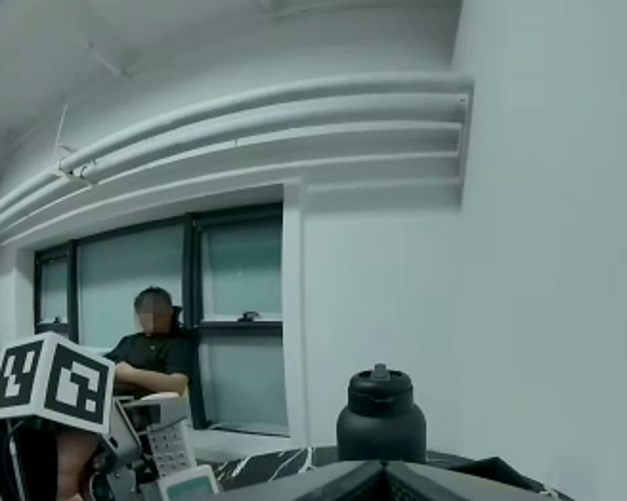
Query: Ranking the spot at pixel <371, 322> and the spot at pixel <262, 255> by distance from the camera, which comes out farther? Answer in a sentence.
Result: Checking the spot at pixel <371, 322> against the spot at pixel <262, 255>, the farther from the camera turns out to be the spot at pixel <262, 255>.
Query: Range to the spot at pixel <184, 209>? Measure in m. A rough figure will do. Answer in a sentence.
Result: In this image, the depth of the spot at pixel <184, 209> is roughly 2.2 meters.
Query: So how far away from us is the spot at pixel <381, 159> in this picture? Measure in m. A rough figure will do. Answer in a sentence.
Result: The estimated depth of the spot at pixel <381, 159> from the camera is 1.6 meters.
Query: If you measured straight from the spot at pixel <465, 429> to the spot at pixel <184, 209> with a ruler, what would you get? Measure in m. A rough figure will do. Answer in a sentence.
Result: A straight line from the spot at pixel <465, 429> to the spot at pixel <184, 209> would be 2.3 meters long.
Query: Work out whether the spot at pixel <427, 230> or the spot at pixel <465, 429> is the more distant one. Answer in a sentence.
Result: Between the spot at pixel <427, 230> and the spot at pixel <465, 429>, the one lying at greater depth is the spot at pixel <427, 230>.
